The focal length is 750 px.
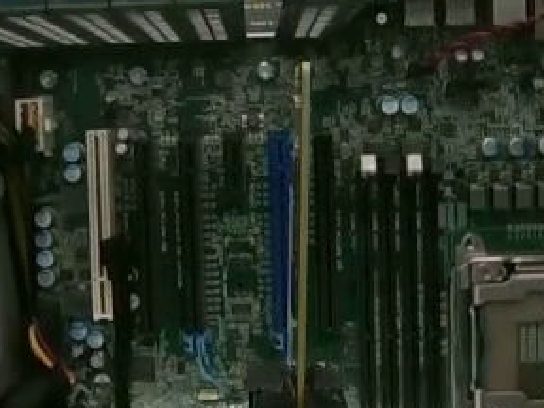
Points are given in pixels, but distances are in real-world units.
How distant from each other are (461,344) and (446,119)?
104mm

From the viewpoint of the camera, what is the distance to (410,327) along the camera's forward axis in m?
0.351

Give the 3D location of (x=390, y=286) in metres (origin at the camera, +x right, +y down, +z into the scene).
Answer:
(0.054, 0.038, 0.349)

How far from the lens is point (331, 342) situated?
1.156ft

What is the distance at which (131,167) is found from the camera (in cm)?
34.1

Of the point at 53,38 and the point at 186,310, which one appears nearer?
the point at 53,38

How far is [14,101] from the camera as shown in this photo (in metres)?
0.338

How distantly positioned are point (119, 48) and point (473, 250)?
0.188m

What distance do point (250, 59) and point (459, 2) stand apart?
0.096 metres

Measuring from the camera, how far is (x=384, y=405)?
35.3 centimetres

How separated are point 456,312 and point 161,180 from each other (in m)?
0.150

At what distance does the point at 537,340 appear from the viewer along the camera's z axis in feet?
1.155

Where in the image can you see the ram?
(305, 261)

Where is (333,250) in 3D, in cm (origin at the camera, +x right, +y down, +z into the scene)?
(2.8, 2.1, 34.7)

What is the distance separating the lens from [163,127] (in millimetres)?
342

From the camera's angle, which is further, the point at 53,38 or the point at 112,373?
the point at 112,373

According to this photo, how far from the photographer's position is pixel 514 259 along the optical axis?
0.345 m
